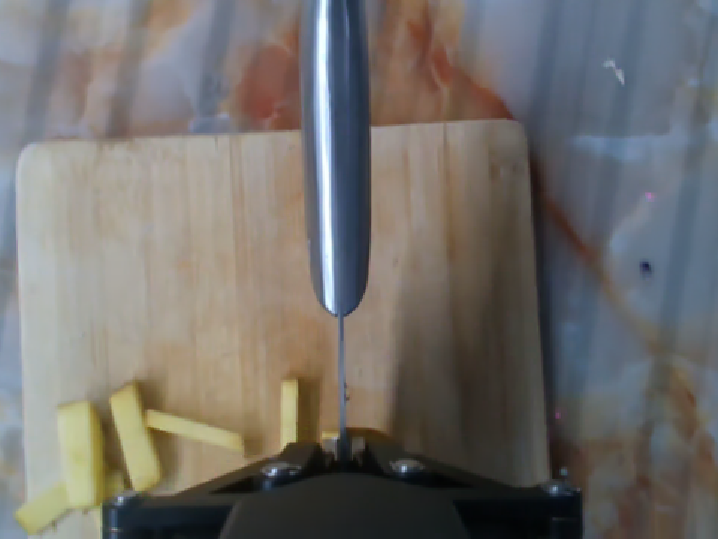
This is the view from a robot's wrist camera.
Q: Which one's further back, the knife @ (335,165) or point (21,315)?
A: Point (21,315).
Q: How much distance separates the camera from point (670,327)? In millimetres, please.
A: Roughly 330 millimetres.
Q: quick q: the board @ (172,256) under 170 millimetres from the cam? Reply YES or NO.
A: NO.
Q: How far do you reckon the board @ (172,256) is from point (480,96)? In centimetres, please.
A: Roughly 16.6 centimetres.
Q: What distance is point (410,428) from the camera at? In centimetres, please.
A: Roughly 30.8 centimetres.
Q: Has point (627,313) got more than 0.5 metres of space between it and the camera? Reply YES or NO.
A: NO.
